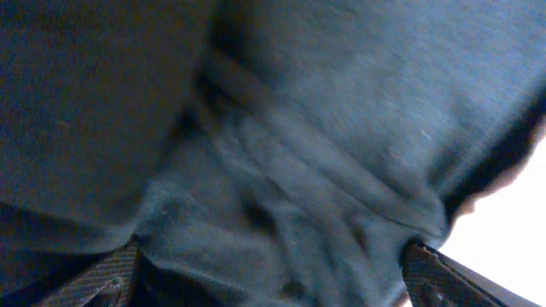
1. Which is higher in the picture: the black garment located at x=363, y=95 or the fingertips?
the black garment located at x=363, y=95
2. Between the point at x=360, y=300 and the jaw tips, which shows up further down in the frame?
the point at x=360, y=300
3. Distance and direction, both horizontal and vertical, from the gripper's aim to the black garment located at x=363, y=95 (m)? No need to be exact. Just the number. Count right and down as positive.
(+0.03, -0.05)
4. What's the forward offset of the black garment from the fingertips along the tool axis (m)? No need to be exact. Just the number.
0.01
